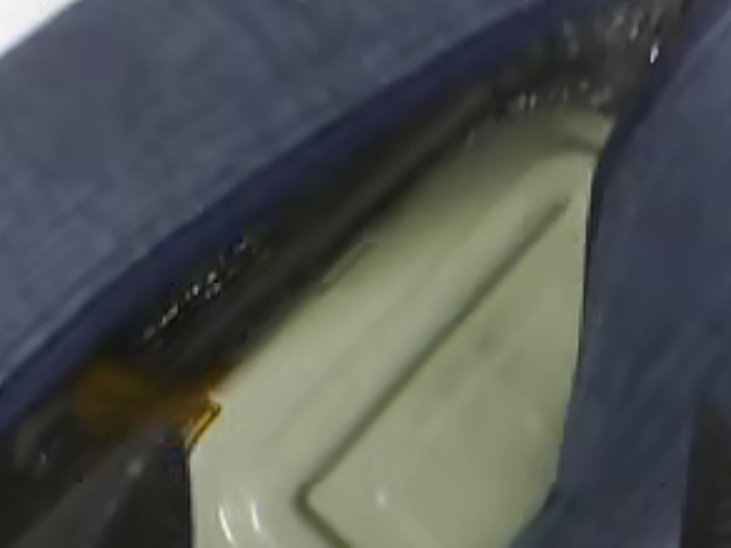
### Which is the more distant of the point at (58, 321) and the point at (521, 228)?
The point at (521, 228)

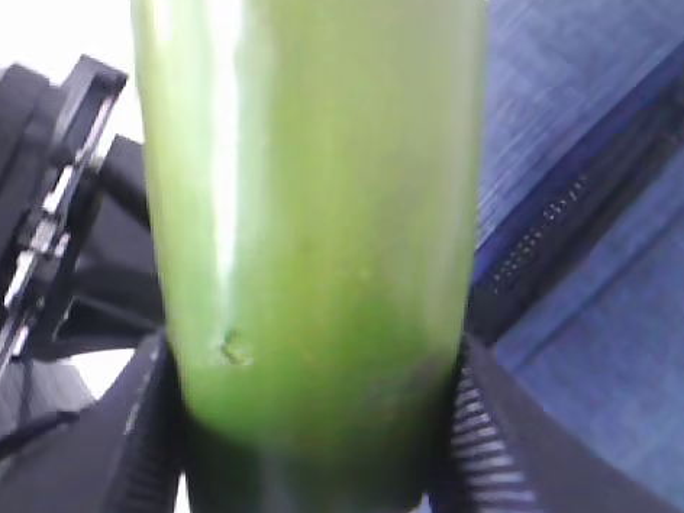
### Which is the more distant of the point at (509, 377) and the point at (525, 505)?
The point at (509, 377)

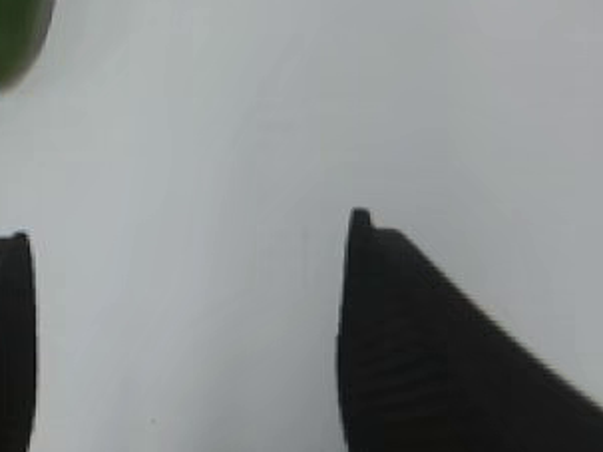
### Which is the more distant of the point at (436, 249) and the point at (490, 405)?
The point at (436, 249)

